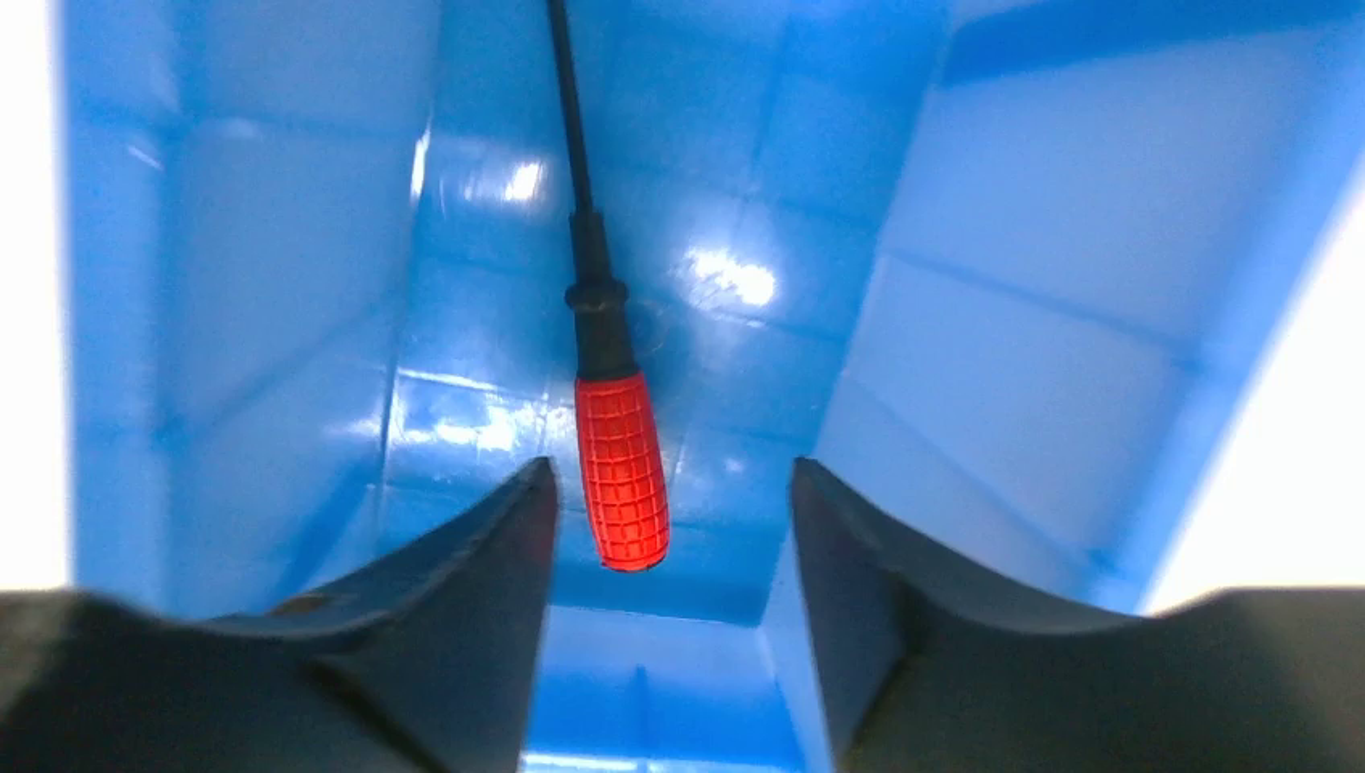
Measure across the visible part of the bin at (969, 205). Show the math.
Physical size ~ 15.2 cm
Edge pixels: (76, 386), (1241, 386)
Size in pixels = 1241 - 76 = 1165 px
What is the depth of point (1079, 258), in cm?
12.5
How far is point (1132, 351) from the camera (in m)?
0.11
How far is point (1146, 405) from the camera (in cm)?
10.8
